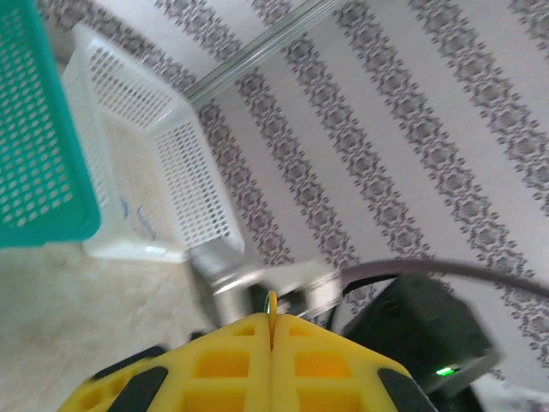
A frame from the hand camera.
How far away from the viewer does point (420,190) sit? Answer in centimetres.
It's roughly 67.5 centimetres from the lens.
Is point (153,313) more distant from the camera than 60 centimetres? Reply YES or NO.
NO
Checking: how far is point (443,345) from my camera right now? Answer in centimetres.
Point (443,345) sits about 16.0 centimetres away.
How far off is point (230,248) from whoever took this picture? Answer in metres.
I'd say 0.163 metres.
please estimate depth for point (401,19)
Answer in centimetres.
69.1 centimetres.
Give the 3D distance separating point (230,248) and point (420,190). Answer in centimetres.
My estimate is 60.9 centimetres.
